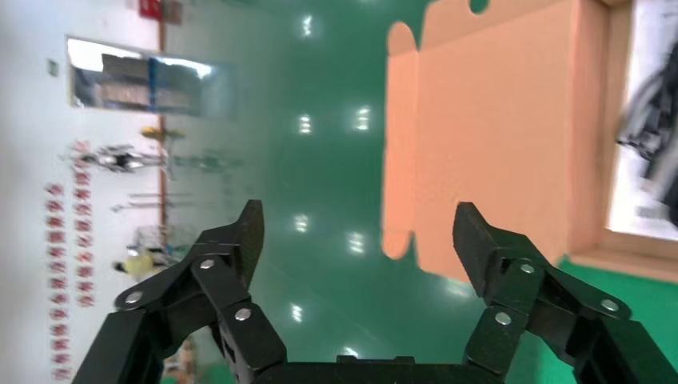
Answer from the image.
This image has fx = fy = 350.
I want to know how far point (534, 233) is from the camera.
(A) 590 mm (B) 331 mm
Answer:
B
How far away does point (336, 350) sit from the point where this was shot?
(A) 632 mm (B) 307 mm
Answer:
A
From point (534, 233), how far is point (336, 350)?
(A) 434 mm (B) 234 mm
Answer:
A
